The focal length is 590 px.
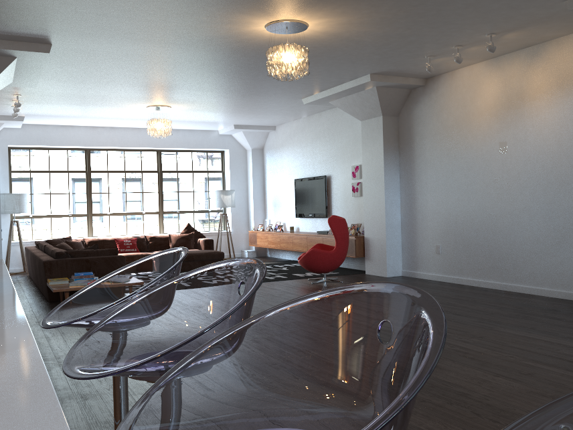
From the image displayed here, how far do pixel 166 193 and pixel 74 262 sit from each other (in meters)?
5.89

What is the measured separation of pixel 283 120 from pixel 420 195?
4.44 meters

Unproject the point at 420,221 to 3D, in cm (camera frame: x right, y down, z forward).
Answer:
(205, 10, 902)

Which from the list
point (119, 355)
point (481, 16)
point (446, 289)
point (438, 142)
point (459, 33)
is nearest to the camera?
point (119, 355)

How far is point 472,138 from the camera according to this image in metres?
7.99

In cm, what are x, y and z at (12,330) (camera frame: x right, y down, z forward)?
(-69, 29, 150)

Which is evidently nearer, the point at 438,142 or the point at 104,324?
the point at 104,324

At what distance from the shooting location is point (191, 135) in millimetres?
13615

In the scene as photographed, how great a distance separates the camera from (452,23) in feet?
19.9

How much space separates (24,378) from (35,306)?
7047 mm

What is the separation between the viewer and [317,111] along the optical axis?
1151 centimetres

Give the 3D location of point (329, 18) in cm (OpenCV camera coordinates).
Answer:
(42, -193, 582)

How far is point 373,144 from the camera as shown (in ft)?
31.3

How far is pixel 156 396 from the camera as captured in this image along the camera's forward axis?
0.99 m

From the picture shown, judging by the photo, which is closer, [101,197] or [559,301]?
[559,301]

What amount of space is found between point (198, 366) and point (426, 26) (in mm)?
5805

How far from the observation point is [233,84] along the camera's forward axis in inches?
347

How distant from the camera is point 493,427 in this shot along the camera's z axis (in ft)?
9.85

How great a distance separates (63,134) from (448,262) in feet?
27.3

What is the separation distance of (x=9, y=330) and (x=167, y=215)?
489 inches

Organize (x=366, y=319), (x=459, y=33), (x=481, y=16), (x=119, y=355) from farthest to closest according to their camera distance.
(x=459, y=33), (x=481, y=16), (x=119, y=355), (x=366, y=319)

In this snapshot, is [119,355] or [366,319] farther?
[119,355]

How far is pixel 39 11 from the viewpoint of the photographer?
539 cm
